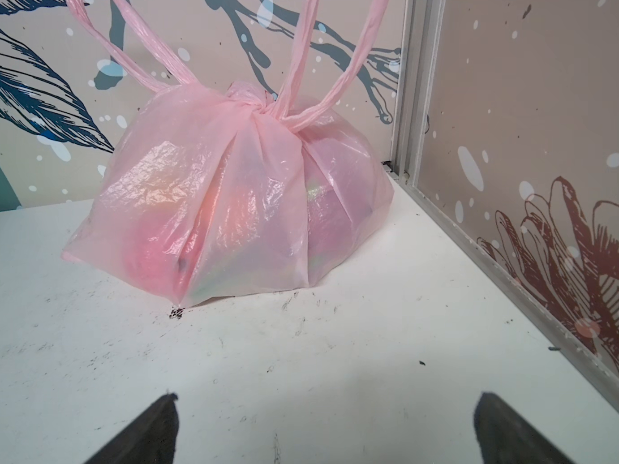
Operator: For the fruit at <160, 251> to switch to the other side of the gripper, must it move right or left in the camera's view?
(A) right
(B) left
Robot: A
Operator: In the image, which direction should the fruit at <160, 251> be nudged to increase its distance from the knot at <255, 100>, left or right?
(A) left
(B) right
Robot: A
